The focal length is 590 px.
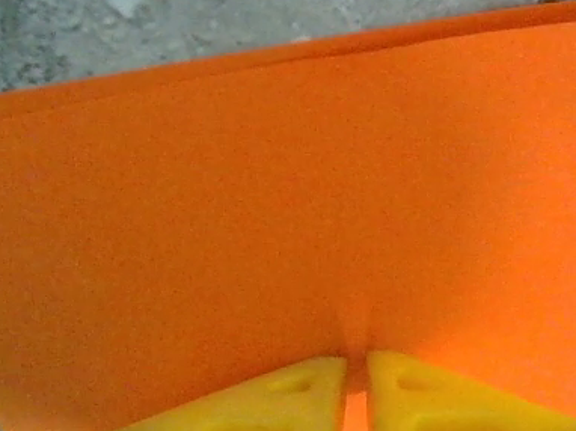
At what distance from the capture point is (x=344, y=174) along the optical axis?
67 mm

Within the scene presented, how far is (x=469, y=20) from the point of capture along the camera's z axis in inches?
2.47

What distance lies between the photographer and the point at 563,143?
7.4cm

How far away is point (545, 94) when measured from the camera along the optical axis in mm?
68

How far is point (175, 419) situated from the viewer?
72mm

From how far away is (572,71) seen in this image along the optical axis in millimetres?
67

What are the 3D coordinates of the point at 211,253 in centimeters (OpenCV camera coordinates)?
(-0.8, 0.4, 6.9)

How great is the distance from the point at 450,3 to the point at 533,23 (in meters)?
0.01

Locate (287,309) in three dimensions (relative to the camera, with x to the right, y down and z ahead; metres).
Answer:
(0.000, 0.012, 0.078)

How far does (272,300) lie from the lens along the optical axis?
0.249 ft

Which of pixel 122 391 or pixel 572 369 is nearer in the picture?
pixel 122 391

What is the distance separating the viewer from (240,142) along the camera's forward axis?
61mm

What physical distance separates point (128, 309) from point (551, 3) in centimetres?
6.0

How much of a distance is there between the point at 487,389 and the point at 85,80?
0.06 metres

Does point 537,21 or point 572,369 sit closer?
point 537,21

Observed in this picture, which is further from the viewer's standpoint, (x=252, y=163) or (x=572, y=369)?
(x=572, y=369)

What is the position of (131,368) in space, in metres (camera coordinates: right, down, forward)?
(-0.019, 0.019, 0.076)

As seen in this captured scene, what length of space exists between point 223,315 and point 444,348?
0.04 meters

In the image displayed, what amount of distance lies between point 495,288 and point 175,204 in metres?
0.05

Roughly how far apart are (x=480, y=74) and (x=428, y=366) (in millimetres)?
41

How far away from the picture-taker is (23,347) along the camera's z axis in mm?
70
